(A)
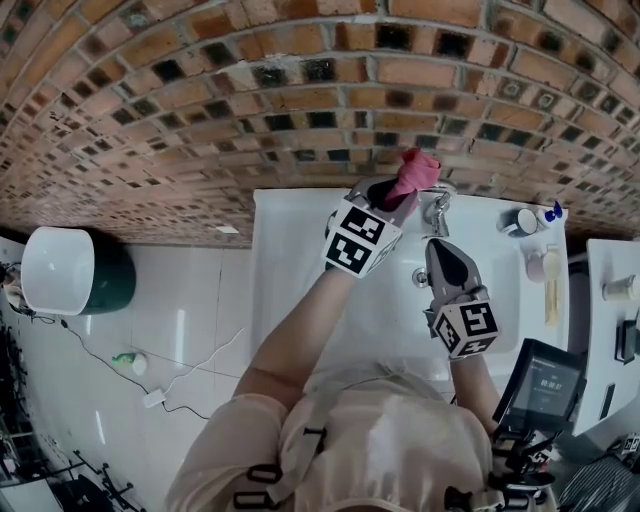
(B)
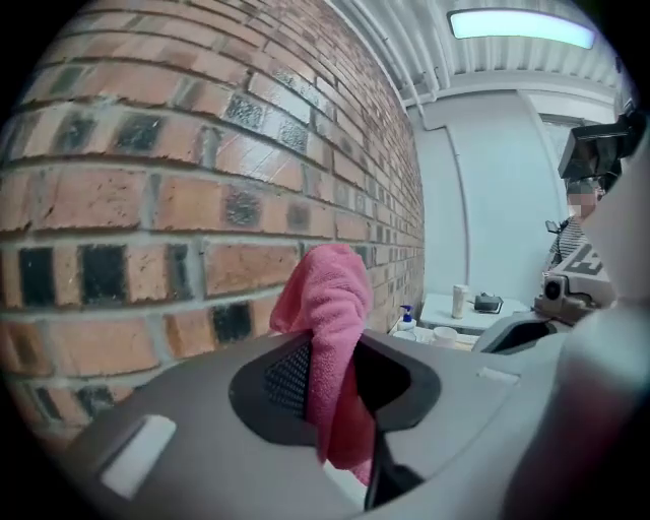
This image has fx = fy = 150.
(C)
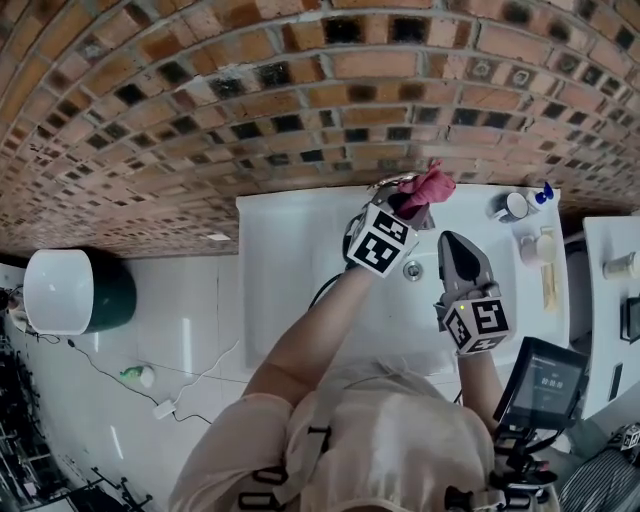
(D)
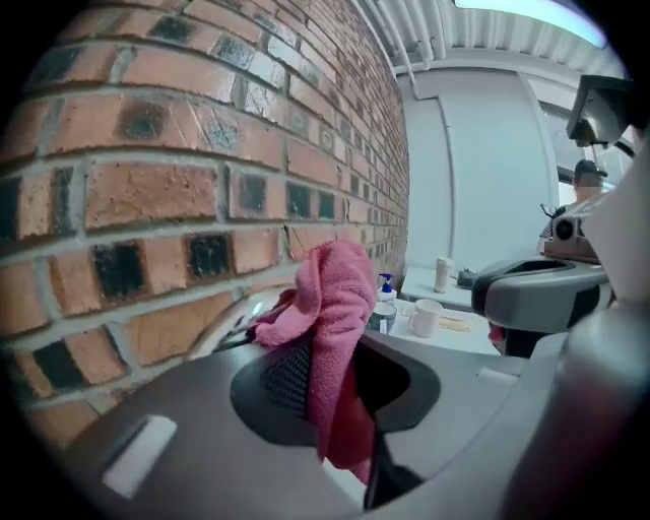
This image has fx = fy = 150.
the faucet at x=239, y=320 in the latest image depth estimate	9 cm
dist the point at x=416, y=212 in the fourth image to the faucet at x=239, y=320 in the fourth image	140 cm
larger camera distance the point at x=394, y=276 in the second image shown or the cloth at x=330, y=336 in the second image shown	The point at x=394, y=276 in the second image shown
